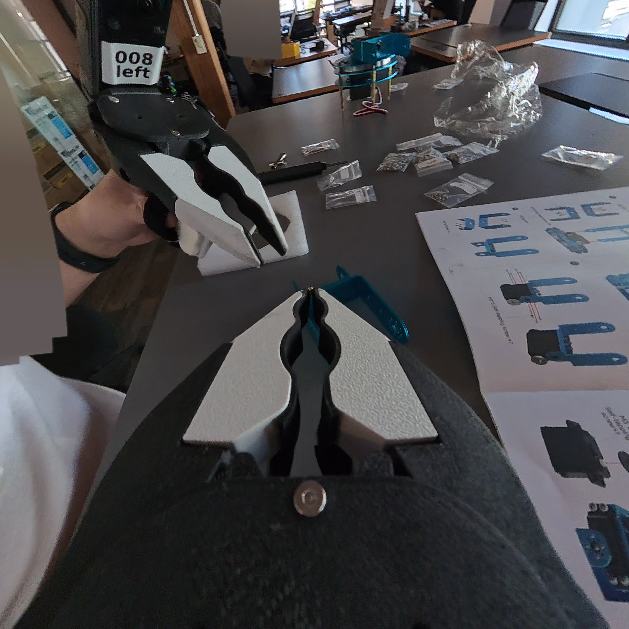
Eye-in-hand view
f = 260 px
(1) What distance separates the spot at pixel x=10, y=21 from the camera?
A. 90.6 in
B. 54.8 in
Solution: A
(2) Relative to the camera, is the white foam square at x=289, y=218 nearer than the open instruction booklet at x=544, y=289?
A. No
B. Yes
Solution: A
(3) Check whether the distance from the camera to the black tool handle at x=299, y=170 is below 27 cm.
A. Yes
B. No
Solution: B
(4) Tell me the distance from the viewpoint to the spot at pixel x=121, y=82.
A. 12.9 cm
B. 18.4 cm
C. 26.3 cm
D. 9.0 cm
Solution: B
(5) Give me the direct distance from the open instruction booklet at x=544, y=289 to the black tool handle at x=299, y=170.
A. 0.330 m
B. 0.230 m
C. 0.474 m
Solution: A
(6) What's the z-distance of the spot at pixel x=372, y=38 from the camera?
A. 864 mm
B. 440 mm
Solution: B
